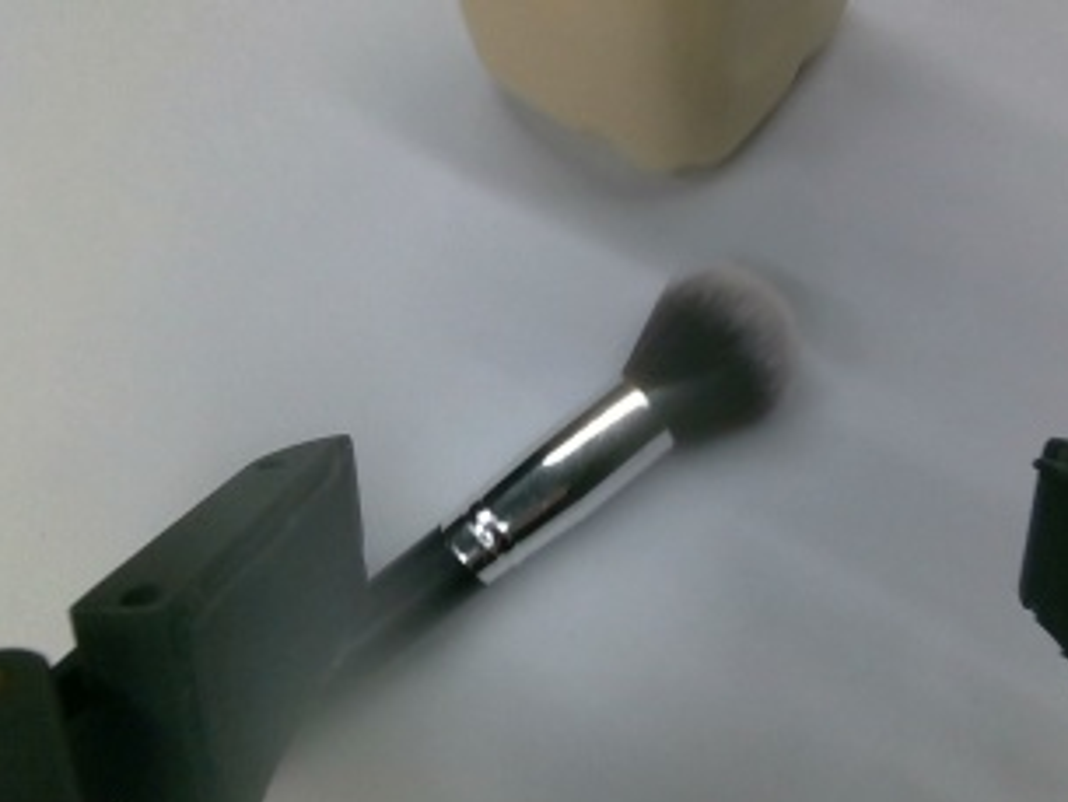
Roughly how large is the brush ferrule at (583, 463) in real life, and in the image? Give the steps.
True size: about 5.1 cm
Edge pixels: (459, 561), (652, 410)
Apparent size = sqrt((652 - 459)^2 + (561 - 410)^2) = 245 px
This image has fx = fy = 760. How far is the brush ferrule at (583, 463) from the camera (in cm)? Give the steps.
Depth = focal length * true size / apparent size = 760 * 5.1 / 245 = 15.8 cm
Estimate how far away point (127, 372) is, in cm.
19.6
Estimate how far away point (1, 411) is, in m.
0.197
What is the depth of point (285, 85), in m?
0.218
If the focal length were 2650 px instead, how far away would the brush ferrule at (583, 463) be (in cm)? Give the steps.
Depth = focal length * true size / apparent size = 2650 * 5.1 / 245 = 55.2 cm
